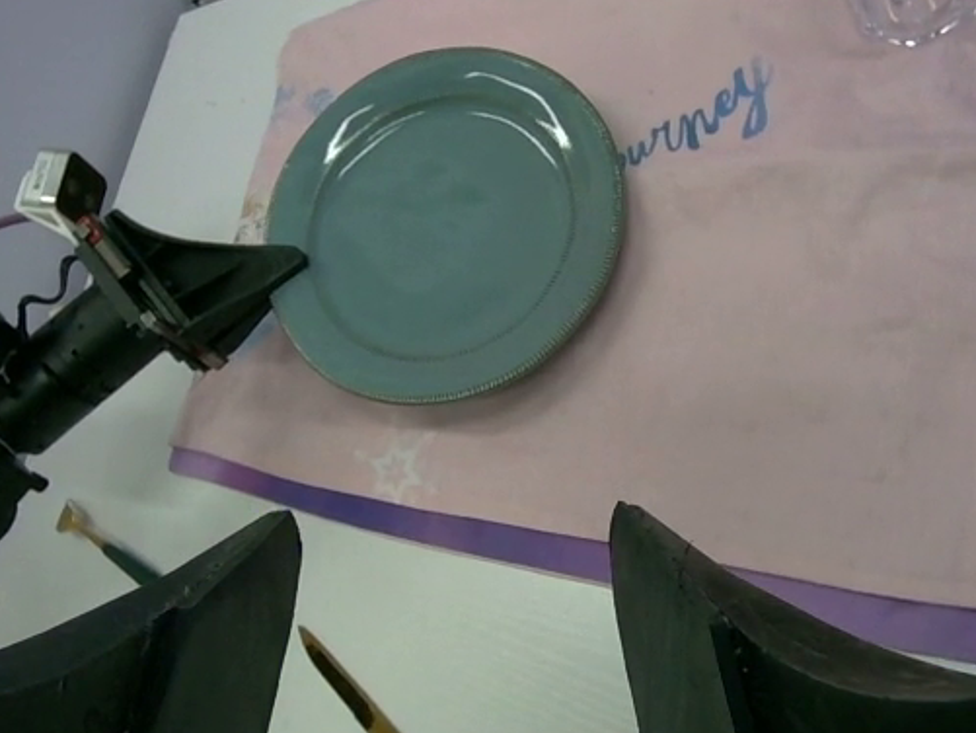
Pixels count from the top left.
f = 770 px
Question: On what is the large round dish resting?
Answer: The dish is resting on a pink cloth with a purple border.

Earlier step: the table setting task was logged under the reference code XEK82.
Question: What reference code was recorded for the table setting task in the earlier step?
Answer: XEK82

Question: For alignment with the plate at (450, 221), would you move the gripper left or right? Answer in JSON.
Answer: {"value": "left"}

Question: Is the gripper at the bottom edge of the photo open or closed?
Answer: The gripper is open.

Question: how far forward must the claw go to be level with the plate at (450, 221)
In centimeters, please. Answer in JSON.
Answer: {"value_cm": 32.5}

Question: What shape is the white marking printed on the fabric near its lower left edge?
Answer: A star.

